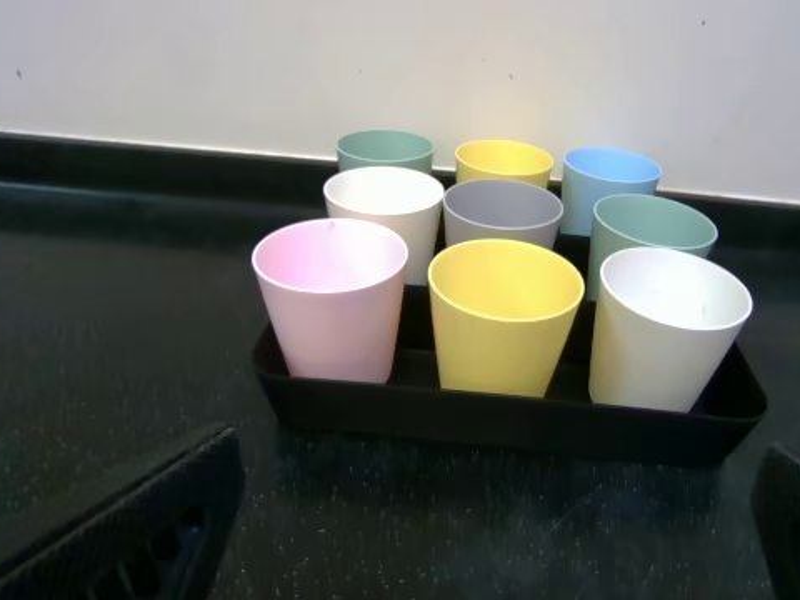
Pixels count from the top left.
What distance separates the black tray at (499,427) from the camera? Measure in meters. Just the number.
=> 0.269
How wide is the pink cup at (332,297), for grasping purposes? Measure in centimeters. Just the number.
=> 6.5
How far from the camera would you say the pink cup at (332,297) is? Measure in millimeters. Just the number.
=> 240
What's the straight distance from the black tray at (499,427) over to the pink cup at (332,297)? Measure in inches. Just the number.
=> 4.1
